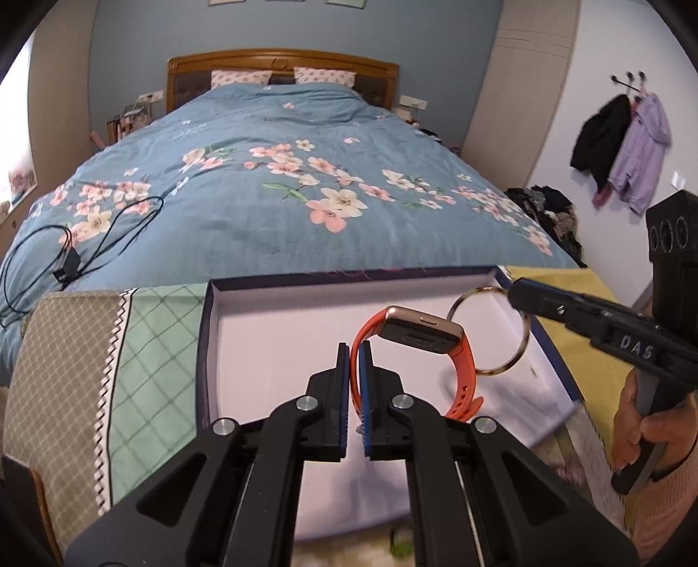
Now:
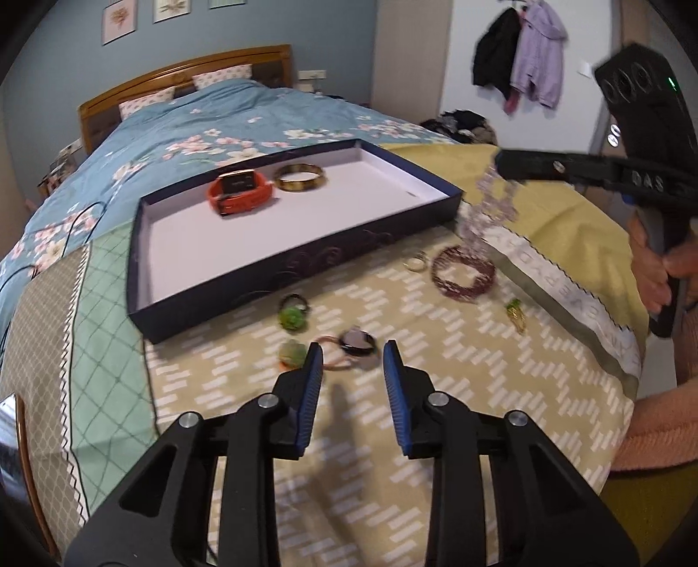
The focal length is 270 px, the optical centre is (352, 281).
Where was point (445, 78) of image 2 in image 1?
[543, 148]
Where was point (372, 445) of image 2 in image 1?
out of view
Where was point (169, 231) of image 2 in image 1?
[247, 352]
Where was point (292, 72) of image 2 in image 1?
[394, 95]
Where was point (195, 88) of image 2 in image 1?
[293, 81]
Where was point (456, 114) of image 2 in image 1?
[545, 191]
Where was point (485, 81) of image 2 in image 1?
[584, 166]
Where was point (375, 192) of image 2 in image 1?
[502, 361]
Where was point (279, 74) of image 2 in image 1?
[381, 93]
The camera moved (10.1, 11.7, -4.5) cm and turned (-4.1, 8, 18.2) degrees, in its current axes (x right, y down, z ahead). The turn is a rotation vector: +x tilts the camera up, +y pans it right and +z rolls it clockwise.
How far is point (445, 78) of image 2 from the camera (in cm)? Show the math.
Same point in image 1: (543, 148)
Lens distortion: too large to triangulate
Depth by eye ≈ 151.4 cm
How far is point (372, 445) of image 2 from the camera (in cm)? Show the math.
Same point in image 1: out of view, so can't triangulate
Depth by eye ≈ 11.4 cm
